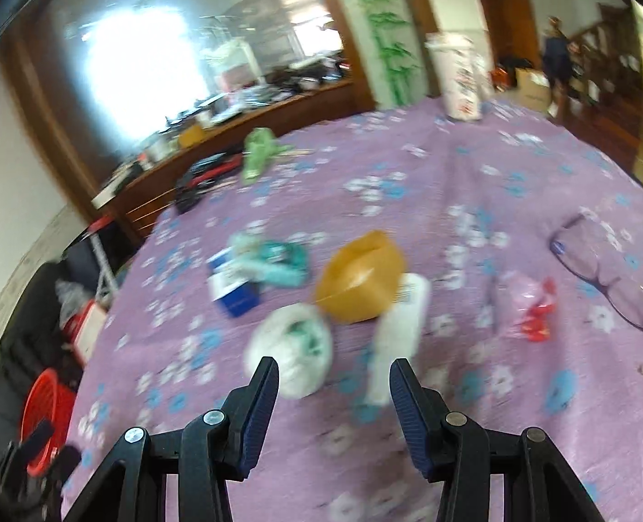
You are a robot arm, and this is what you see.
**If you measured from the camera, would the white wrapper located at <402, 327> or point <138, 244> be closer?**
white wrapper located at <402, 327>

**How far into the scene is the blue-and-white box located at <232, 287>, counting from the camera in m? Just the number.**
0.257

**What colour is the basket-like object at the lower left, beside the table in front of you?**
It is red-orange.

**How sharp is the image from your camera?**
Rather soft and blurry

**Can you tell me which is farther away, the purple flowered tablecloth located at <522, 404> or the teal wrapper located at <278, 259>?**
teal wrapper

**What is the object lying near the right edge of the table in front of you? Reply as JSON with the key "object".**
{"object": "eyeglasses"}

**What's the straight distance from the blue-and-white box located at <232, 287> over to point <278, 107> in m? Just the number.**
0.685

